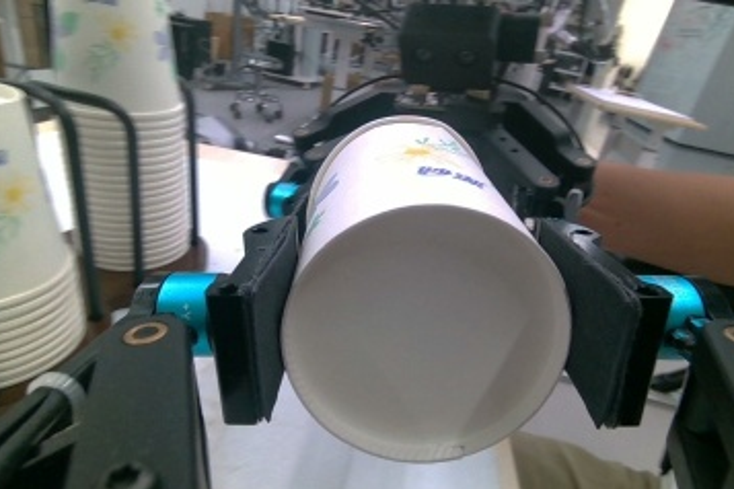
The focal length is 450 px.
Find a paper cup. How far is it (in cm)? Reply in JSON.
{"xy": [426, 319], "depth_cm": 8.3}
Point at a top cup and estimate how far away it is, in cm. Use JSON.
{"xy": [112, 33], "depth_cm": 23.7}
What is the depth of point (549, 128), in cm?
18.6
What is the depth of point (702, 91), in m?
3.282
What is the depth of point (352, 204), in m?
0.087
